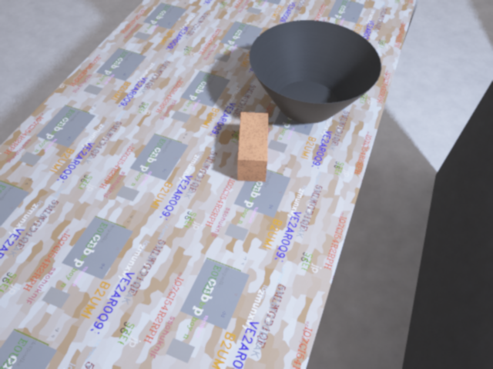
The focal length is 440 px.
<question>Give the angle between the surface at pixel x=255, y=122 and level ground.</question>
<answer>0°</answer>
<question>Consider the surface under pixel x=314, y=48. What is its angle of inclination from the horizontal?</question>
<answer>61°</answer>
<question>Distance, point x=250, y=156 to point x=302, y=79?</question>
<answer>11.8 inches</answer>
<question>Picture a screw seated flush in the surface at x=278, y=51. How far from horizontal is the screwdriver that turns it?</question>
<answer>29°</answer>
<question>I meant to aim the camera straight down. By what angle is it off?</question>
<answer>37°</answer>
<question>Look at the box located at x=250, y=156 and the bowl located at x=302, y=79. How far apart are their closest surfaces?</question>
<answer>1.2 inches</answer>
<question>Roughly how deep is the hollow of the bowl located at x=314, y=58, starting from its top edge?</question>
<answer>4.3 inches</answer>
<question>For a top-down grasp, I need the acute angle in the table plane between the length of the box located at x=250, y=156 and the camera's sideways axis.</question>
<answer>88°</answer>
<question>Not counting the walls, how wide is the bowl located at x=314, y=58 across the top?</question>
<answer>9.8 inches</answer>
